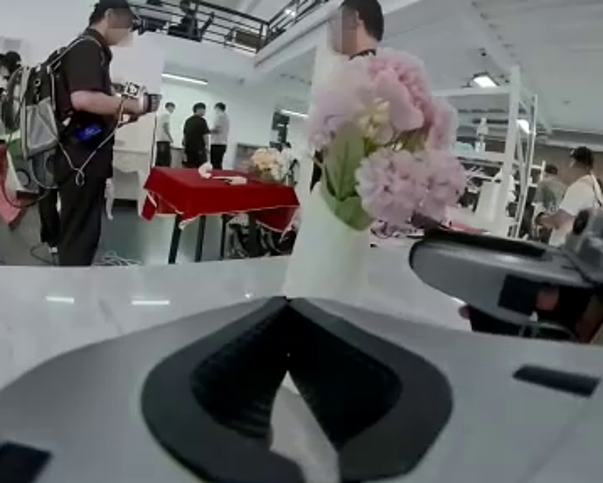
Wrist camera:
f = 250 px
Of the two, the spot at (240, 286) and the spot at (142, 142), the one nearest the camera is the spot at (240, 286).
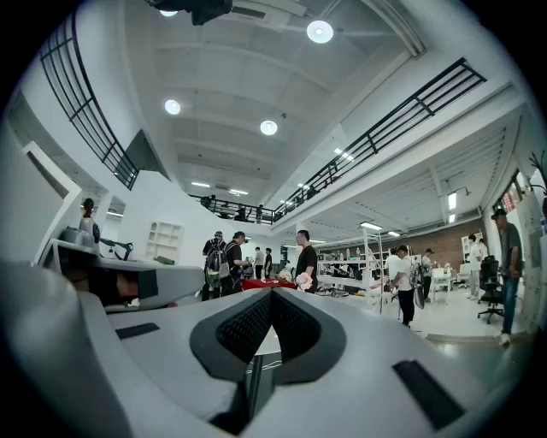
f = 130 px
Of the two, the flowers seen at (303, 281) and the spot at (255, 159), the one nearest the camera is the flowers seen at (303, 281).
